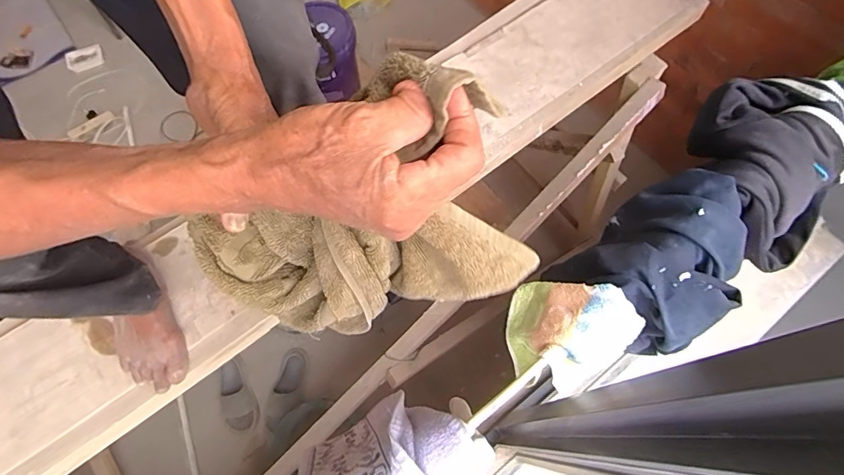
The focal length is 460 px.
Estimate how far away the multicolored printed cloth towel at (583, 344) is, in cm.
54.3
